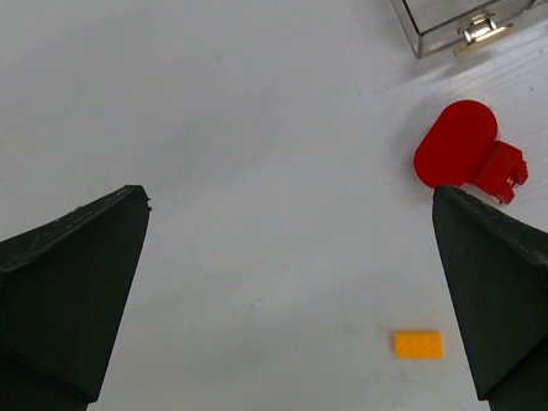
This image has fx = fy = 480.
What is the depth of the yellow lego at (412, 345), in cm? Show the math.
Real size ≈ 3.3 cm
Edges: (394, 345), (442, 345)
Size in pixels = 442 − 394 = 48 px
Distance from the camera = focal length × real size / size in pixels = 480 × 3.3 / 48 = 33.0 cm
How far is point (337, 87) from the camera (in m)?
0.364
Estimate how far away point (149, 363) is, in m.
0.382
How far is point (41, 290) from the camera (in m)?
0.093
